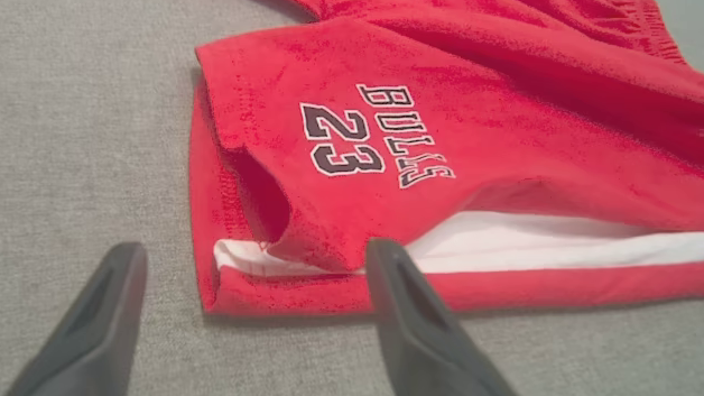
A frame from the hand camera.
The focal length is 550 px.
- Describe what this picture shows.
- A piece of sportswear with printed lettering and a pale stripe lies loosely folded on a plain surface, with two blurry gripper fingers in the foreground.
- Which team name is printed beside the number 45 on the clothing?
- The number is 23, beside "BULLS"
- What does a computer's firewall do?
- It monitors network traffic and blocks connections that break its security rules.
- What depth does the camera see pixel (233, 233) at (millimeters)? Roughly is fine. Reply in plain English.
- The range from the camera to pixel (233, 233) is 184 mm.
- Please report the distance between the lens and the leg hem at (220, 227). Answer in millimeters. Roughly is fine. Reply in plain English.
- The estimated depth of the leg hem at (220, 227) from the camera is 185 mm.
- Please tell me the depth of pixel (215, 165) as seen from the camera. Answer in millimeters. Roughly is fine. Reply in plain English.
- The picture puts pixel (215, 165) at a depth of 201 mm.
- Pick the farther one: pixel (326, 388) or pixel (460, 99). Reply in plain English.
- Looking at pixel (326, 388) and pixel (460, 99), the one further back is pixel (460, 99).
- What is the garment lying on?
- A plain grey fabric-like surface
